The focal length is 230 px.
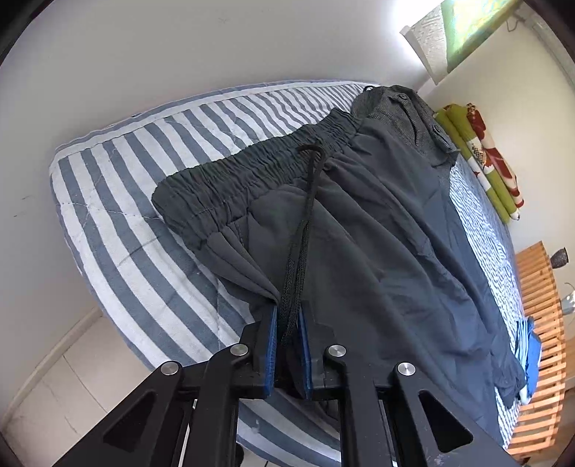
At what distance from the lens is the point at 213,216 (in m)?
0.164

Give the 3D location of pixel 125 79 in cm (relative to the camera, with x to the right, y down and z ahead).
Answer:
(-14.7, -14.4, 13.4)

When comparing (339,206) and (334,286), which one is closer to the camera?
(334,286)

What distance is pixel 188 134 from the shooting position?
0.182 m

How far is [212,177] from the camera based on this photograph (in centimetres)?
17.8

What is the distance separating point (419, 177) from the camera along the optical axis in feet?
0.993

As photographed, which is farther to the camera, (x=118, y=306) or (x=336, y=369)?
(x=118, y=306)

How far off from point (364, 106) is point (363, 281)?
34.8 cm

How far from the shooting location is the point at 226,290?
155mm

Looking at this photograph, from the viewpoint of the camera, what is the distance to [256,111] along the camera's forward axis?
0.771 ft

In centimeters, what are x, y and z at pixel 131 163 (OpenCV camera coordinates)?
(-12.8, -5.9, 15.0)

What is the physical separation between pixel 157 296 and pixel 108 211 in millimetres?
74

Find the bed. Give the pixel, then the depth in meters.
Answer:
(113, 186), 0.137 meters

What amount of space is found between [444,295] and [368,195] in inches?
6.30

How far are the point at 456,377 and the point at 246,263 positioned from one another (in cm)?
28.7

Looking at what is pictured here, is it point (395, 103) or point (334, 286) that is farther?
point (395, 103)

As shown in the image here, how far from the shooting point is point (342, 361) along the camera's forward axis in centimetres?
6.7

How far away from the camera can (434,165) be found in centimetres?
34.9
